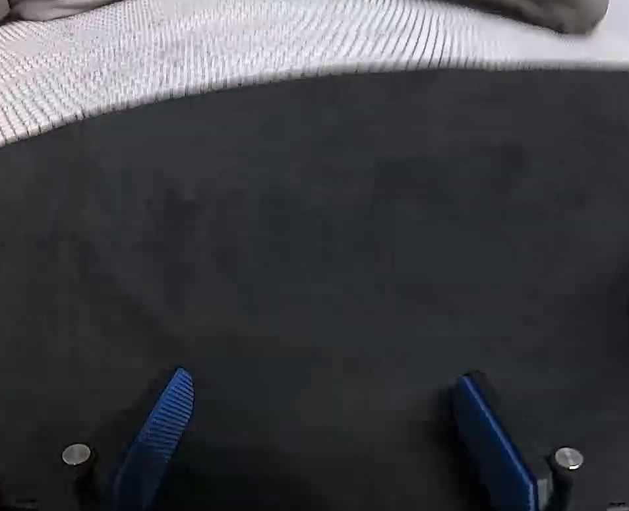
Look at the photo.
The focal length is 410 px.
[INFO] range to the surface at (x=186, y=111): 24.7 cm.
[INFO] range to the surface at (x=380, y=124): 24.8 cm.
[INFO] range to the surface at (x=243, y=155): 21.7 cm.
